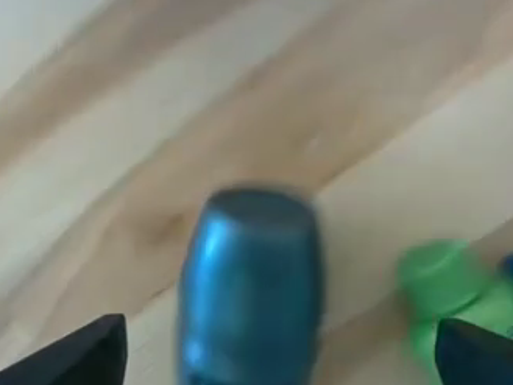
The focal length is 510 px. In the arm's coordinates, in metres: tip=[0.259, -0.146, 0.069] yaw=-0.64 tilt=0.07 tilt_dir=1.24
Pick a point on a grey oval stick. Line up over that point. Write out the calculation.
Grey oval stick: at (245, 335)
Going straight down, the gripper lands at: (276, 291)
Error right in the image ~ -0.009 m
Error up in the image ~ -0.013 m
Image right, in the arm's axes = (cos(yaw), sin(yaw)) = (cos(-0.64), sin(-0.64)) = (0.802, -0.597)
Image up, in the arm's axes = (-sin(yaw), cos(yaw)) = (0.597, 0.802)
Move = error right * image right + error up * image up = -0.009 * (0.802, -0.597) + (-0.013) * (0.597, 0.802) = (-0.015, -0.005) m
Target = tip + move = (0.259, -0.146) + (-0.015, -0.005) = (0.244, -0.151) m
Distance to move = sqrt((-0.015)**2 + (-0.005)**2) = 0.016 m
Already lined up (within 0.02 m)? 0.016 < 0.02, so yes
